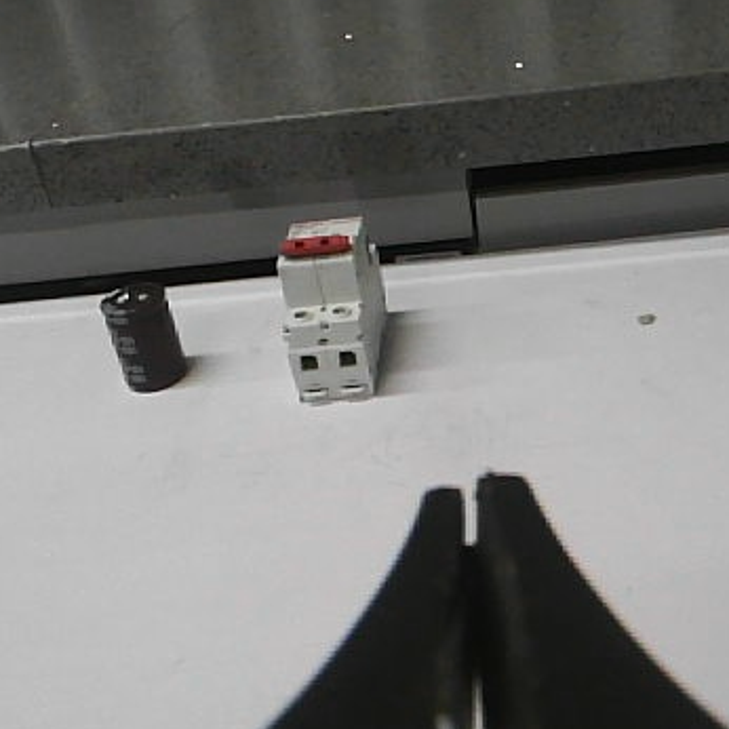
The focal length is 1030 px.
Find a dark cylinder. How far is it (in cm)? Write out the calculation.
Position in the image: (138, 312)
Endpoints: (128, 288), (161, 387)
Size in pixels = √((161 - 128)² + (387 - 288)²) = 104 px
Physical size ≈ 5.1 cm
Distance from the camera = focal length · physical size / size in pixels = 1030 · 5.1 / 104 = 50.5 cm
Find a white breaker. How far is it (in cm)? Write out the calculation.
Position in the image: (329, 260)
Endpoints: (325, 222), (342, 398)
Size in pixels = √((342 - 325)² + (398 - 222)²) = 177 px
Physical size ≈ 8.1 cm
Distance from the camera = focal length · physical size / size in pixels = 1030 · 8.1 / 177 = 47.1 cm
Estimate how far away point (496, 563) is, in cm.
9.2
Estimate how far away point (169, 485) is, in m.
0.437
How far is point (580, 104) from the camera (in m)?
0.535
